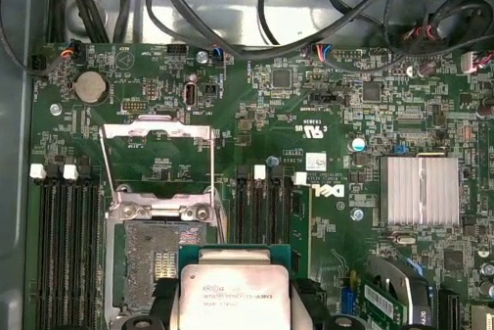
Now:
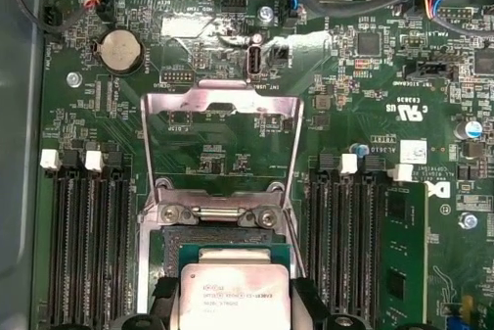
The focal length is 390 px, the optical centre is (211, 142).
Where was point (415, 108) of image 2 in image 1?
[317, 128]
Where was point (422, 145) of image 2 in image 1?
[322, 156]
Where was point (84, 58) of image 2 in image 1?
[63, 92]
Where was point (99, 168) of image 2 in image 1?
[74, 178]
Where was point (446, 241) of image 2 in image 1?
[341, 230]
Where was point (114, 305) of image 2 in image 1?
[88, 281]
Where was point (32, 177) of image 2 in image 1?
[25, 184]
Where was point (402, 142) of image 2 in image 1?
[307, 154]
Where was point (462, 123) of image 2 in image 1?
[352, 139]
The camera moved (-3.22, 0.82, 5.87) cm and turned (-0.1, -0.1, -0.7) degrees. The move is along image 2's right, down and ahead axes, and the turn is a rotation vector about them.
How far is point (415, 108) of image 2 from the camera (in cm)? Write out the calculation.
Same point in image 1: (317, 128)
Lens distortion: small
With the camera's turn undone = (317, 128) rotated by (0.1, 0.1, 0.7) degrees = (318, 129)
Disparity in x = 318 - 415 = -97 px
Pixels from centre = 318 - 211 = 107 px
Depth = (focal length * move right - pixels from centre * move ahead) / disparity = (390 * (-3.22) - 107 * 5.87) / (-97) = (-1255.8 - 628.09) / (-97) = -1883.89 / (-97) = 19.4 cm
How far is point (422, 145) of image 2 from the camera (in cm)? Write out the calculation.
Same point in image 1: (322, 156)
Lens distortion: small
With the camera's turn undone = (322, 156) rotated by (0.1, 0.1, 0.7) degrees = (323, 157)
Disparity in x = 323 - 422 = -99 px
Pixels from centre = 323 - 211 = 112 px
Depth = (focal length * move right - pixels from centre * move ahead) / disparity = (390 * (-3.22) - 112 * 5.87) / (-99) = (-1255.8 - 657.44) / (-99) = -1913.24 / (-99) = 19.3 cm
